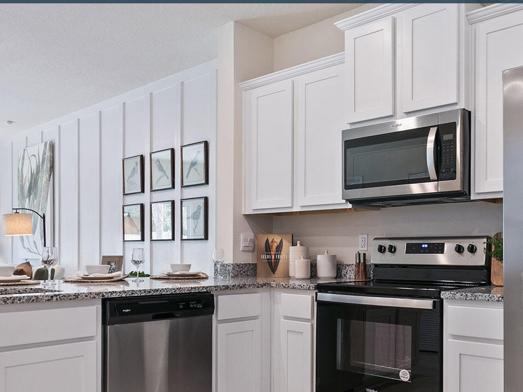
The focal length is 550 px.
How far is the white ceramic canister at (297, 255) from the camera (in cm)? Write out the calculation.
Edge pixels: (296, 241), (296, 277)
Real span ~ 24.5 cm
Span in pixels = 277 - 241 = 36 px
Depth = focal length * real span / span in pixels = 550 * 24.5 / 36 = 374.3 cm
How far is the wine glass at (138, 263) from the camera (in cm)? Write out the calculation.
Edge pixels: (136, 247), (137, 278)
Real span ~ 18.5 cm
Span in pixels = sqrt((137 - 136)**2 + (278 - 247)**2) = 31 px
Depth = focal length * real span / span in pixels = 550 * 18.5 / 31 = 328.2 cm
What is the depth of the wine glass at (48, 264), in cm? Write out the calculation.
Edge pixels: (48, 246), (48, 280)
Real span ~ 17.3 cm
Span in pixels = 280 - 246 = 34 px
Depth = focal length * real span / span in pixels = 550 * 17.3 / 34 = 279.9 cm
